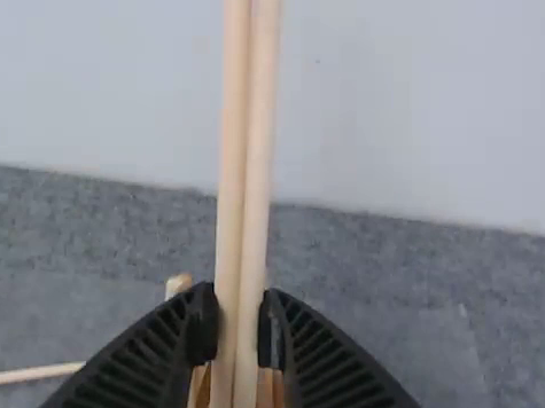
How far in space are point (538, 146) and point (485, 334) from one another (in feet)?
0.467

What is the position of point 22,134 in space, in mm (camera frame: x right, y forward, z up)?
(-181, 377, 50)

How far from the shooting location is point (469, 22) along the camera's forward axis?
309 millimetres

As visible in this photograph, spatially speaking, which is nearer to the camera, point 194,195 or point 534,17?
point 534,17

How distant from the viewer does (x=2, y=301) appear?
0.324m

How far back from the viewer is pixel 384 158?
38.9 centimetres

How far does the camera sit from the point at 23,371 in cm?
29.7

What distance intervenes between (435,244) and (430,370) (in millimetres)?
114

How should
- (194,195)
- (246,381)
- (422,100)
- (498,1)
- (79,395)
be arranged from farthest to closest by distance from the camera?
(194,195)
(422,100)
(498,1)
(246,381)
(79,395)

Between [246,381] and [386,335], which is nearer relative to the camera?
[246,381]

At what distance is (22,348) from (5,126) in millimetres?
161

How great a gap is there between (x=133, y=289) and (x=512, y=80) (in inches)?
11.20

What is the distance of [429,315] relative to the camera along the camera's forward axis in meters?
0.376

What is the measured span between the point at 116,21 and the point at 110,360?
0.875ft

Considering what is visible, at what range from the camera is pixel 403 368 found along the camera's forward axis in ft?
1.128

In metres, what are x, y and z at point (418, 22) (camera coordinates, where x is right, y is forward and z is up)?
(0.087, 0.310, 0.109)

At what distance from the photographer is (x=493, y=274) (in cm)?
41.3

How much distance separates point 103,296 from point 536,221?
35.2 cm

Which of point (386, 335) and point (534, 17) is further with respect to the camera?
point (386, 335)

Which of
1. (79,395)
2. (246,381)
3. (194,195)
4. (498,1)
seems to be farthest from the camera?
(194,195)

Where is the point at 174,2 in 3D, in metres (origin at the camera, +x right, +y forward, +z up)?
(-0.057, 0.304, 0.118)

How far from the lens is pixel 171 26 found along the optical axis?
31.5 cm

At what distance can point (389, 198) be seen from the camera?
422 millimetres
